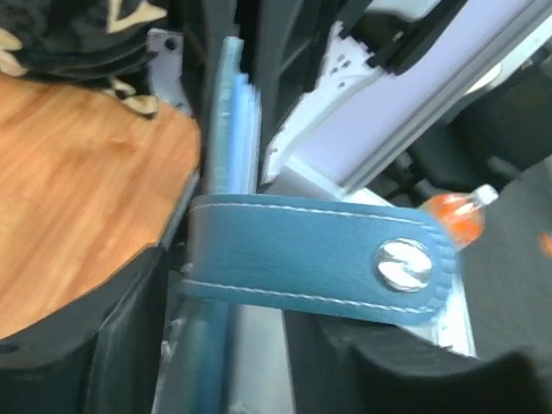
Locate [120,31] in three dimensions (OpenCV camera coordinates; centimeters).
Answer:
(-21.6, -24.4, 65.2)

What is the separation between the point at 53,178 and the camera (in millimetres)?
617

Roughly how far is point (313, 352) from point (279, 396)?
561 mm

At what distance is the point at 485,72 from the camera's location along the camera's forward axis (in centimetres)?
81.9

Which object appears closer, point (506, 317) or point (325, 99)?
point (325, 99)

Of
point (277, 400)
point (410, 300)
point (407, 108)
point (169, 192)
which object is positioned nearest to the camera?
point (410, 300)

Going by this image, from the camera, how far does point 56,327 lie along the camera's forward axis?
82 mm

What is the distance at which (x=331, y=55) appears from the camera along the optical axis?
0.547 m

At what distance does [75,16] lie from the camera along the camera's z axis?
616mm

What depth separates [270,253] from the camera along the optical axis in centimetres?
9.9

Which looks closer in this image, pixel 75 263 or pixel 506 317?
pixel 75 263

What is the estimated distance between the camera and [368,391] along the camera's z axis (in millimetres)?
65

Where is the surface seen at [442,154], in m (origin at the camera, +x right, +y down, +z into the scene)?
(0.796, -0.254, 2.460)

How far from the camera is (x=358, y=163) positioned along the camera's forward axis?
3.197 feet

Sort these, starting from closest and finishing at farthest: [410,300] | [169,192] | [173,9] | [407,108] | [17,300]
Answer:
1. [410,300]
2. [173,9]
3. [17,300]
4. [169,192]
5. [407,108]

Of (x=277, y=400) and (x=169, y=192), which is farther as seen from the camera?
(x=169, y=192)

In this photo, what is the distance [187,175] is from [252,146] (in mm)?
642

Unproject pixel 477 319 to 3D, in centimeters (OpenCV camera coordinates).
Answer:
(101.6, 57.0, 263.1)

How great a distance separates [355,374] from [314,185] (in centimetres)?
90.0

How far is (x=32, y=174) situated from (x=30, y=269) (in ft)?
0.461

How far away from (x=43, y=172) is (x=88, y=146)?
91 millimetres

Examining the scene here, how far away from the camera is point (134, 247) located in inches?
24.71
